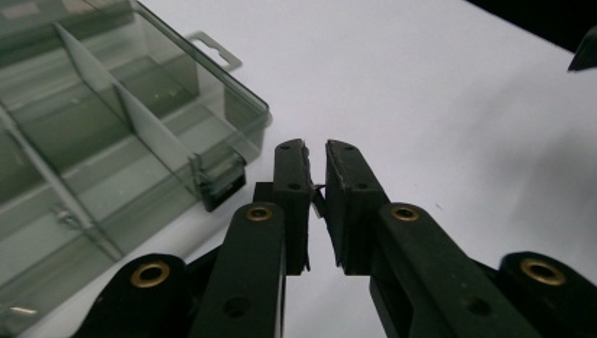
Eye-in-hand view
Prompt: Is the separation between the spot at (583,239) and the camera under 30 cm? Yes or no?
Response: yes

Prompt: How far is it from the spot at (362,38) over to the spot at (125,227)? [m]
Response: 0.253 m

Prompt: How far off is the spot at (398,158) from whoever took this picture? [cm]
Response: 21.5 cm

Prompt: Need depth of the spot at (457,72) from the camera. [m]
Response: 0.283 m

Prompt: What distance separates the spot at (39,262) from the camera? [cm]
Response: 10.7 cm

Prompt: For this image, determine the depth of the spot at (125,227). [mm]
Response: 132 mm

